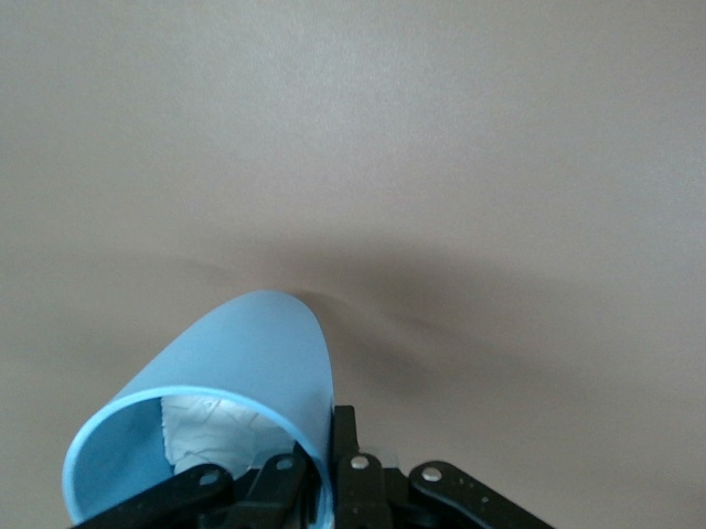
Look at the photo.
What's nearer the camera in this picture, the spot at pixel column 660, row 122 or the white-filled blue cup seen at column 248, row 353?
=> The white-filled blue cup seen at column 248, row 353
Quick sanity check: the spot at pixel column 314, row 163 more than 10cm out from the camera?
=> Yes
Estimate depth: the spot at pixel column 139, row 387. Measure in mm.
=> 118mm
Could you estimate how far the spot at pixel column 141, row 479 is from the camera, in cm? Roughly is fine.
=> 15cm
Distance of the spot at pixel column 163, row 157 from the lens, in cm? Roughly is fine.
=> 25cm
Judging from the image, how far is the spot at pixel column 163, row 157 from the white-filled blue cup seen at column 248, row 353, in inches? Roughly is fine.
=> 7in
